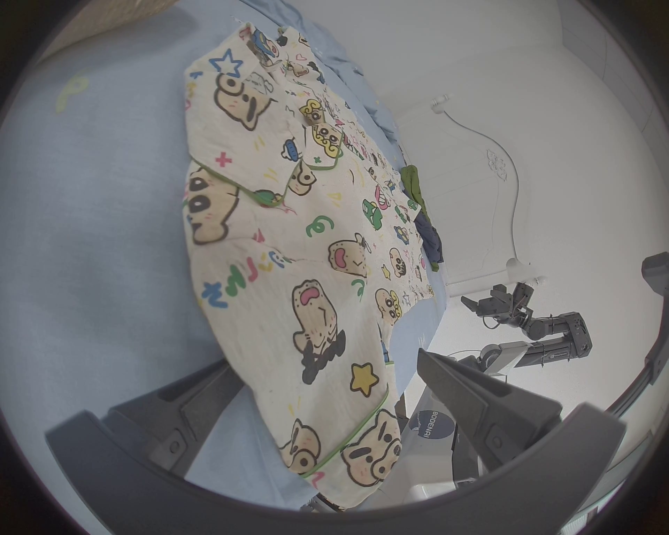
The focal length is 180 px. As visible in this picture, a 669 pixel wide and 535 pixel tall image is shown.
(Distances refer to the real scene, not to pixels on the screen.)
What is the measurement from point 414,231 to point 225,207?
18.24 inches

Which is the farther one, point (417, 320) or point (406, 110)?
point (406, 110)

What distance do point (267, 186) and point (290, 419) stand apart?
0.14 metres

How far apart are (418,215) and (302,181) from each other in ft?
1.82

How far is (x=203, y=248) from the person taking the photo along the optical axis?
0.07m

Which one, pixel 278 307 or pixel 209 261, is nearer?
pixel 209 261

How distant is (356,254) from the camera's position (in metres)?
0.14

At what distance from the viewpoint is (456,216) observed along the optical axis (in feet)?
2.99

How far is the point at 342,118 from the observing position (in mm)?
299

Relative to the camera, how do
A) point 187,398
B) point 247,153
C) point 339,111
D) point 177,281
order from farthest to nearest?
point 339,111, point 247,153, point 177,281, point 187,398

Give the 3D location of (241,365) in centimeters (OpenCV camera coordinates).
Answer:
(-4.0, 4.3, 6.8)

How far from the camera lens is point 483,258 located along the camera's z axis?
32.03 inches

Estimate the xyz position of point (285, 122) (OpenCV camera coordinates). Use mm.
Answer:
(-36, -111, 113)

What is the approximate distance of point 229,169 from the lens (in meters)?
0.08

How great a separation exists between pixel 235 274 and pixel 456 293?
1113mm

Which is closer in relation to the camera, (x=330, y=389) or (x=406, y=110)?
(x=330, y=389)

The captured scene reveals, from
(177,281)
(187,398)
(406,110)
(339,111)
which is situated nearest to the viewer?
(187,398)

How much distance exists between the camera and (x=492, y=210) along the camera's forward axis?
78.1cm

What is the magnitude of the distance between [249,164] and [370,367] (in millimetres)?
159

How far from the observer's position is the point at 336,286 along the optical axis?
0.13 meters

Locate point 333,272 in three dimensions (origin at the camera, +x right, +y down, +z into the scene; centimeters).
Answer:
(0.0, 0.4, 12.9)

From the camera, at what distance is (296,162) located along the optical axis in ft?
0.45

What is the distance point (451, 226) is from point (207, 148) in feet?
3.78
